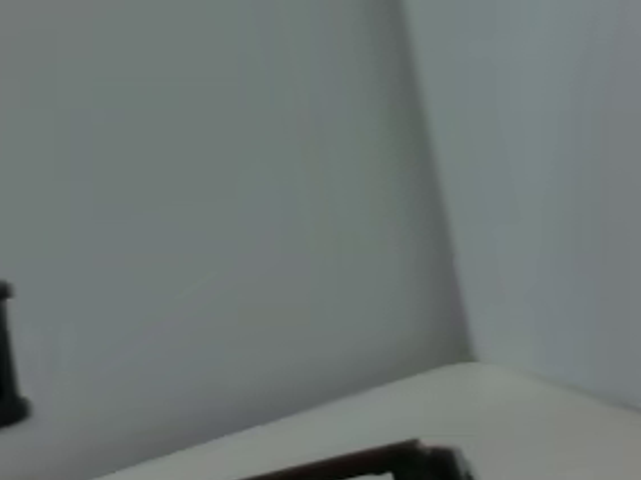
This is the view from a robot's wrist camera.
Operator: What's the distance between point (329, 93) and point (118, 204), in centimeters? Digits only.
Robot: 15.7
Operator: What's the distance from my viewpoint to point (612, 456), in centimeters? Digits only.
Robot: 75.3
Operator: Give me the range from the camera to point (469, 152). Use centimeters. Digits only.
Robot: 87.9
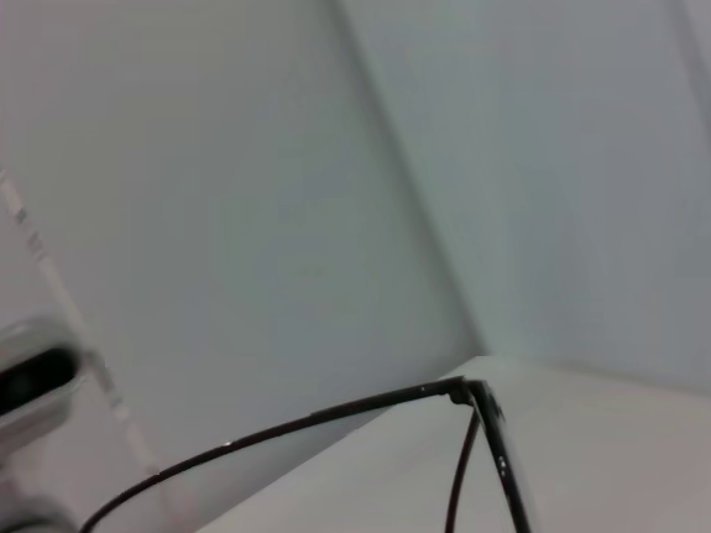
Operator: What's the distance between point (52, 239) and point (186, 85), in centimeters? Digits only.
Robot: 19.8
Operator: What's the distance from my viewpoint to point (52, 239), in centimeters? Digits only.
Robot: 71.4
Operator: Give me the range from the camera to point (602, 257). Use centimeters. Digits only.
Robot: 62.4
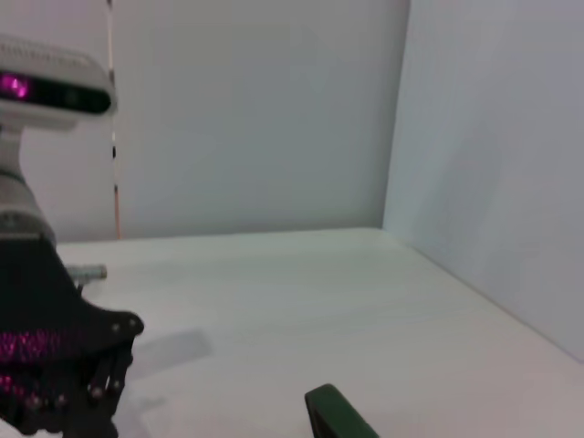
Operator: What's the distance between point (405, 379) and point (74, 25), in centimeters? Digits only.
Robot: 51.4
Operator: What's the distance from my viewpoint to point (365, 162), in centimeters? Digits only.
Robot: 83.7
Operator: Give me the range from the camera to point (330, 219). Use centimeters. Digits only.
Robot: 85.1
